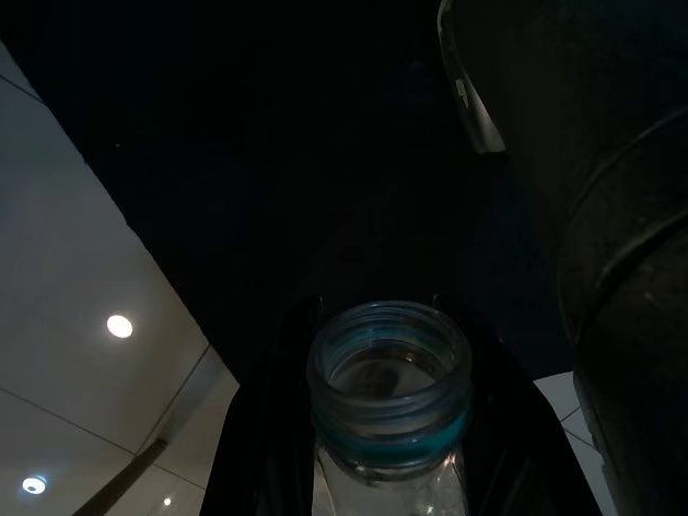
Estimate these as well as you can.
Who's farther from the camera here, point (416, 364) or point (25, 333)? Point (25, 333).
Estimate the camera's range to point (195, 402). Approx. 86.0 centimetres.
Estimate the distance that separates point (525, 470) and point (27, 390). Approx. 107.4 centimetres.
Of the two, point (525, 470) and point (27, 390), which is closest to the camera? Point (525, 470).
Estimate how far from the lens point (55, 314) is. Approx. 80.7 centimetres.
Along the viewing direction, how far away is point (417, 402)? Approx. 7.7 centimetres.
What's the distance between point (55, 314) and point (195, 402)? Approx. 30.8 centimetres.
